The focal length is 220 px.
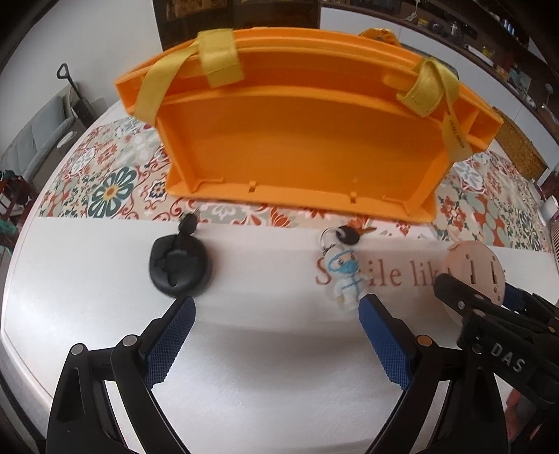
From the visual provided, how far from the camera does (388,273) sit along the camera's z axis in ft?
0.561

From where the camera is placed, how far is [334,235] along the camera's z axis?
0.186 meters

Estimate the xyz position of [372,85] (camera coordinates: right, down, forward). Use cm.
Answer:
(5.5, -8.8, 9.2)

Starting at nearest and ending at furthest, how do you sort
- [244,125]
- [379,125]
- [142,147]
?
1. [379,125]
2. [244,125]
3. [142,147]

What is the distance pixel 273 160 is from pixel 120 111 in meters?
0.557

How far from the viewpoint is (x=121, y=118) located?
0.362m

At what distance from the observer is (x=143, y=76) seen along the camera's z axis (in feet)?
0.287

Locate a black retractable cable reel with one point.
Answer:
[180, 267]

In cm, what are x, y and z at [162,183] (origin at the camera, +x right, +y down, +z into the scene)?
(-14.0, -6.6, 23.0)

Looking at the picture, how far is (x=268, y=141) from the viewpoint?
151 millimetres

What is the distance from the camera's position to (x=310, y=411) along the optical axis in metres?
0.119

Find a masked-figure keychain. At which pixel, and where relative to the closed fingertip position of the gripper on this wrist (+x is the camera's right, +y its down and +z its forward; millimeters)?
(344, 275), offset (50, -7, 20)

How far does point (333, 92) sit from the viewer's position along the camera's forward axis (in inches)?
4.02

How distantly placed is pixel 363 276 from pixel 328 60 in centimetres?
14.7

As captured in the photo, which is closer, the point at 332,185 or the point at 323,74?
the point at 323,74

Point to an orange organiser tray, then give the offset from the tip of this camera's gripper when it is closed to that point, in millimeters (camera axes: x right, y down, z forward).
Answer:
(297,139), offset (15, -107, 15)

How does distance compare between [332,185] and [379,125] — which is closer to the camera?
[379,125]

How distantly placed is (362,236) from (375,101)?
12.3 centimetres

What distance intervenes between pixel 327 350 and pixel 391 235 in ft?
0.405

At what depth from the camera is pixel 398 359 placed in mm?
64
